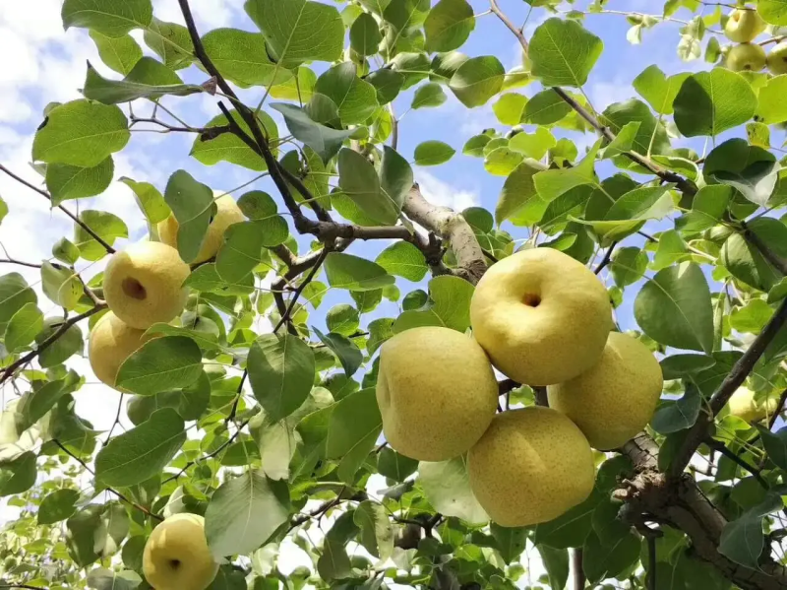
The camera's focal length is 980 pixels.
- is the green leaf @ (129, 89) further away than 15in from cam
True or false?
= True.
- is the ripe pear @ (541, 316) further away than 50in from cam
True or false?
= False.
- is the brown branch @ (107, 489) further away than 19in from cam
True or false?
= True.
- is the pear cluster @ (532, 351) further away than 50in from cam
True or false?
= False.
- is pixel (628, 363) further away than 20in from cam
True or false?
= True.
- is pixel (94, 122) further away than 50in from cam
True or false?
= False.
